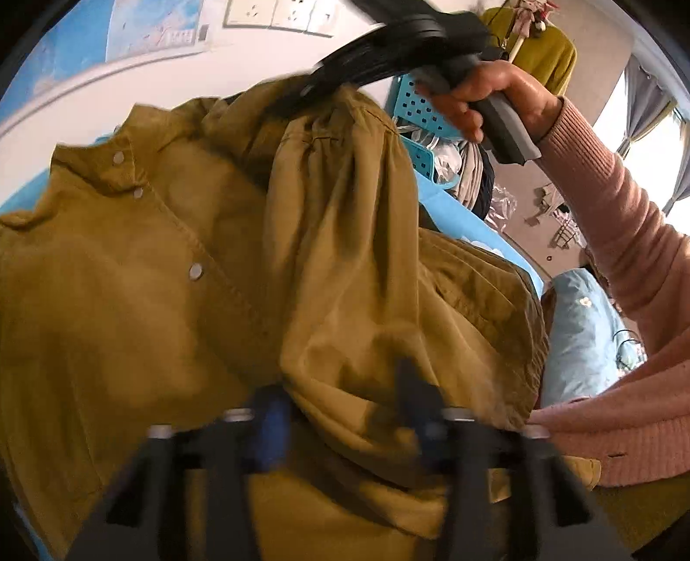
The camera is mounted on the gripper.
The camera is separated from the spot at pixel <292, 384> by 9.0 centimeters.
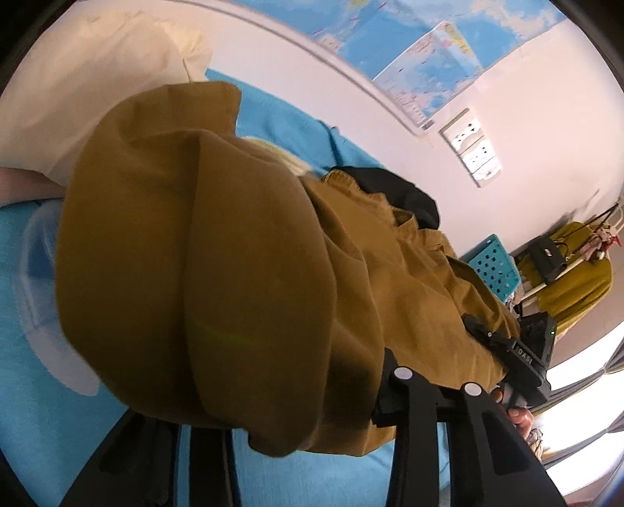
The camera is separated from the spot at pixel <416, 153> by 42.6 centimeters.
